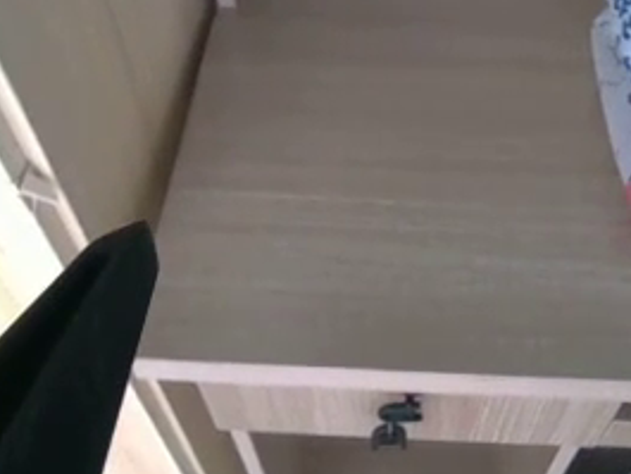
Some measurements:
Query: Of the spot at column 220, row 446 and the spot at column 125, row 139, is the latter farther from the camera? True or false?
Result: False.
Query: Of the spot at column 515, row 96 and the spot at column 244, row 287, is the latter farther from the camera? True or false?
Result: False.
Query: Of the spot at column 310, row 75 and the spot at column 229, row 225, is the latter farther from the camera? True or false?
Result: False.
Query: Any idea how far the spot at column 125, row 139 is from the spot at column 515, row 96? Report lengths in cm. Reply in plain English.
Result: About 28.3 cm, straight-line.
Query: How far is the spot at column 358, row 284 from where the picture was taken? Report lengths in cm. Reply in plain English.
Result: Maybe 49.7 cm.
